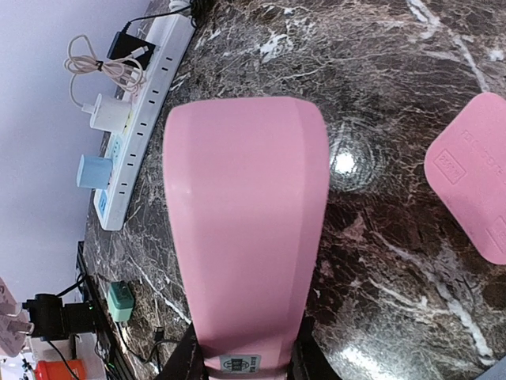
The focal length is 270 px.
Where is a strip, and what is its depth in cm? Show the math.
Pixel: (245, 229)
Endpoints: (173, 238), (319, 238)
Apparent span = 319 - 173 = 146 px
Actual span ≈ 3.0 cm
Distance from the camera = focal length × actual span / apparent span = 270 × 3.0 / 146 = 5.5 cm
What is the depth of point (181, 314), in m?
0.24
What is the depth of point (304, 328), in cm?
8.1
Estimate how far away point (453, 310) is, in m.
0.10
